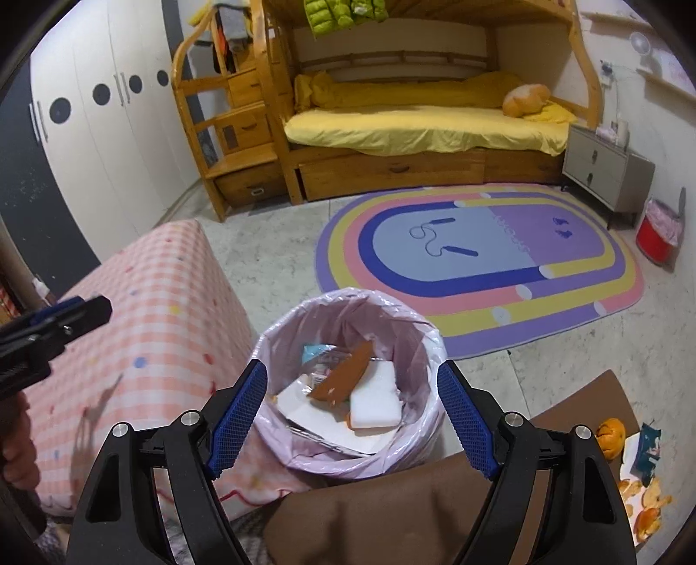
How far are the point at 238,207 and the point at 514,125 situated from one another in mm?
1637

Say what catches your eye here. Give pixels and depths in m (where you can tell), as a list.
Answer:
- trash bin [278,343]: 0.395 m
- oval rug [478,260]: 0.824 m
- dark wrapper [648,447]
- white foam block [376,399]: 0.369 m
- red bin [655,239]
- small blue wrapper [313,351]: 0.444 m

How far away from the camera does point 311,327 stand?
429 mm

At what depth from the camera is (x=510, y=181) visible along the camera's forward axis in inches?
46.66

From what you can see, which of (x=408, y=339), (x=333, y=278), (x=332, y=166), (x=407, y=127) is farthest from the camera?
(x=332, y=166)

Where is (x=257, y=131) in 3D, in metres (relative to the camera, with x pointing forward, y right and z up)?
(1.270, -0.540, 0.950)

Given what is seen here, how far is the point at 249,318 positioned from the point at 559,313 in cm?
95.7

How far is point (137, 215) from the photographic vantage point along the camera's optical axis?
4.093 ft

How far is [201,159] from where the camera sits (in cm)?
106.5

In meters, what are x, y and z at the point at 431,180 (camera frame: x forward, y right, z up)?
(1.201, 0.397, 0.569)

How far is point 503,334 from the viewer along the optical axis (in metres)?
0.624

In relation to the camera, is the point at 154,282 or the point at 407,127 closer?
the point at 154,282

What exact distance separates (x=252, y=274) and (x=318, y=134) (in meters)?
0.667

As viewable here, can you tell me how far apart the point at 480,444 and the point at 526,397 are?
0.599m

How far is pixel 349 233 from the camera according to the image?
1028 millimetres

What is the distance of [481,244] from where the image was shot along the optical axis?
2.883ft

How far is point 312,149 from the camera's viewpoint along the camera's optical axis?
1.079 metres

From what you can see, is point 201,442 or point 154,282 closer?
point 201,442
